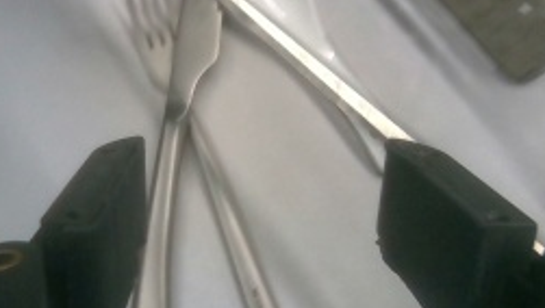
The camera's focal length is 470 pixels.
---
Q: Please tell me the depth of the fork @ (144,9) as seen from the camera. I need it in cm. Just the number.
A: 22.8
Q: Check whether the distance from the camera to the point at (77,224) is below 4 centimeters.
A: no
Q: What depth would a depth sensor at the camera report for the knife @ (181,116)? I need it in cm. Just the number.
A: 20.7
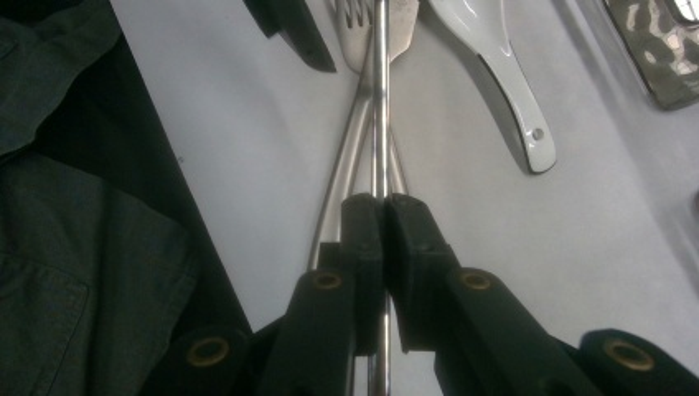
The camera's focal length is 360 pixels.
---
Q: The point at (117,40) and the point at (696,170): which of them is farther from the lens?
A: point at (117,40)
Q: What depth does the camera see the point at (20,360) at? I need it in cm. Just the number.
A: 20.2
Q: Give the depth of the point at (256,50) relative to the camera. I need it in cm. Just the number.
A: 18.6
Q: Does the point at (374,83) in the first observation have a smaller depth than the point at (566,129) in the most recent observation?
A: no
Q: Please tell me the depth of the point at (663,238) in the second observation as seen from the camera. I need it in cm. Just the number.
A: 19.0
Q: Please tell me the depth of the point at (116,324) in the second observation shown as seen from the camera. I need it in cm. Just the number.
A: 21.7
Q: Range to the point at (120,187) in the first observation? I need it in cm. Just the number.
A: 8.0
